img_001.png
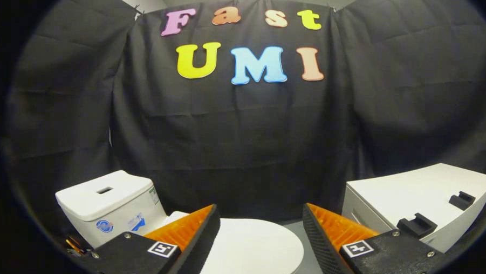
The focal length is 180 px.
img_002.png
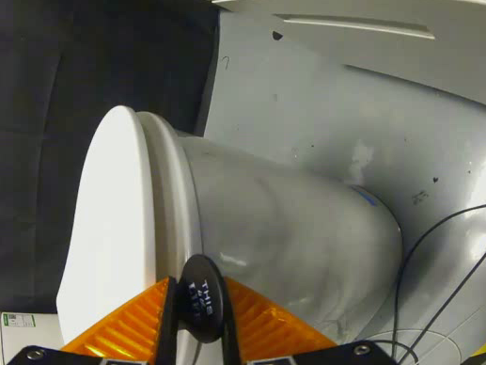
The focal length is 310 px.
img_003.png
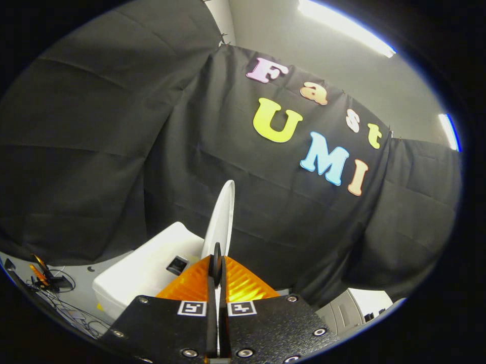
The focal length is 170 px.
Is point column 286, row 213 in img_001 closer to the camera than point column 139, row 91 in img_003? nope
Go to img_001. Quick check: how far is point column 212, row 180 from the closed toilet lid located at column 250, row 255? around 79.9 centimetres
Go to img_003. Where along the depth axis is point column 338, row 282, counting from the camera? around 101.3 centimetres
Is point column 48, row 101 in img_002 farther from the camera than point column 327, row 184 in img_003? nope
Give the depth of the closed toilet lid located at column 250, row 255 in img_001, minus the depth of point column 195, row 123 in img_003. -65.3 centimetres
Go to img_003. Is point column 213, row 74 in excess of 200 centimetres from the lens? nope
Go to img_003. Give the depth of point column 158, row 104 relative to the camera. around 79.3 centimetres
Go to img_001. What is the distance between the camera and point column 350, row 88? around 106.4 centimetres
